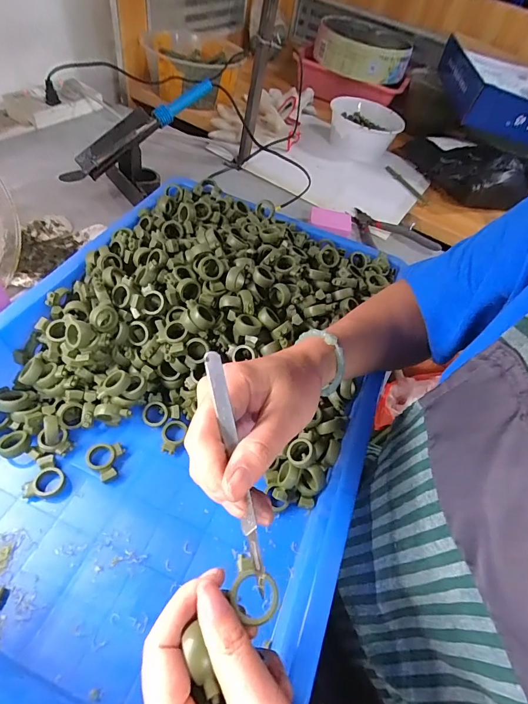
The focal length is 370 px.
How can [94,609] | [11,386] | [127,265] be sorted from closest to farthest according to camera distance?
[94,609]
[11,386]
[127,265]

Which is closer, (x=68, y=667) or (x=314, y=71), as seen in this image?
(x=68, y=667)

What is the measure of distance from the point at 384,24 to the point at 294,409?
1368 mm

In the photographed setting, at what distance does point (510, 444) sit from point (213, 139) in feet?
2.659

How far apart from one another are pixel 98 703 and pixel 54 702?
0.124 feet

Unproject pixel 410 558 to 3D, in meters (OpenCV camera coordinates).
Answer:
(0.100, 0.140, 0.249)

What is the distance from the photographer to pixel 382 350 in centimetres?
33.1

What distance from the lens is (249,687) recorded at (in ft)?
0.551

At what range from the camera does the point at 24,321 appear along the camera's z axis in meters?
0.372

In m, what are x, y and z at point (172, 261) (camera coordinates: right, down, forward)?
(-0.102, -0.101, 0.408)

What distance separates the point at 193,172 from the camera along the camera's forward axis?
0.790 m

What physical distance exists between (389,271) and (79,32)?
101.1 cm

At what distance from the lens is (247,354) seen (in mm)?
389

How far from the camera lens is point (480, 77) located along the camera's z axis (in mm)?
907

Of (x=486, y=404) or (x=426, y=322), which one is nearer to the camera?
(x=486, y=404)

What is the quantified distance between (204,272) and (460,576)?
0.338 meters

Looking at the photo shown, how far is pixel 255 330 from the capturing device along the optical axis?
37.1 centimetres

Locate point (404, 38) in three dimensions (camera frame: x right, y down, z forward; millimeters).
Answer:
(450, -1002, 1171)

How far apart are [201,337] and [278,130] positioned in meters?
0.683

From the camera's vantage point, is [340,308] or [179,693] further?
[340,308]

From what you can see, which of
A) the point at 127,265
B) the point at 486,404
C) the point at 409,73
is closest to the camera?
the point at 486,404

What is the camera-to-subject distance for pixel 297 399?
23.3cm

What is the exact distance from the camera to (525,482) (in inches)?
7.28
